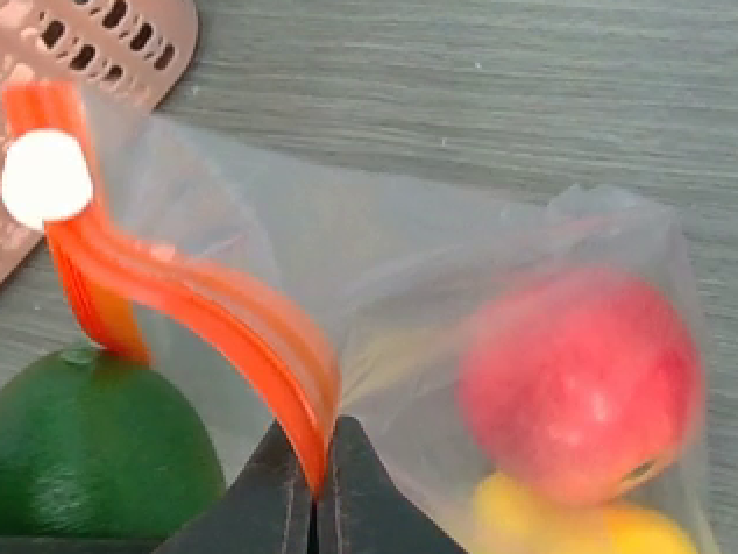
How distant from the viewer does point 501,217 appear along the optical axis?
1.266ft

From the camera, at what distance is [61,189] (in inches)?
6.43

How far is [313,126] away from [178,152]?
0.066 m

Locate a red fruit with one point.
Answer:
(576, 380)

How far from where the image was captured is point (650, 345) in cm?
34.5

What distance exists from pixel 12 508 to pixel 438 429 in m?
0.213

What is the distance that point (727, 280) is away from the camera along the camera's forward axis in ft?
1.162

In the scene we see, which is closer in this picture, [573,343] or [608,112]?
[573,343]

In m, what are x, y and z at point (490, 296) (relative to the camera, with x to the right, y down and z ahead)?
(0.050, 0.009, 0.383)

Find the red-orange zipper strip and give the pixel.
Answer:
(208,315)

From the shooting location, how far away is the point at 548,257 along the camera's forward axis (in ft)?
1.235

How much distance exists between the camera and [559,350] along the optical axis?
35.7 cm

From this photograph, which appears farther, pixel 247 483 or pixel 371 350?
pixel 371 350

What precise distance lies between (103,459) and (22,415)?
0.076 feet

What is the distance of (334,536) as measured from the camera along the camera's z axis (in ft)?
0.304

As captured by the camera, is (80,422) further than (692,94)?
No

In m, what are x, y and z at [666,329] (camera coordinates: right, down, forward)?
(0.112, 0.020, 0.348)

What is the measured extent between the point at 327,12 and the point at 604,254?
173 mm

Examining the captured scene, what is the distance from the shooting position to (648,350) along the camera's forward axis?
0.344 metres
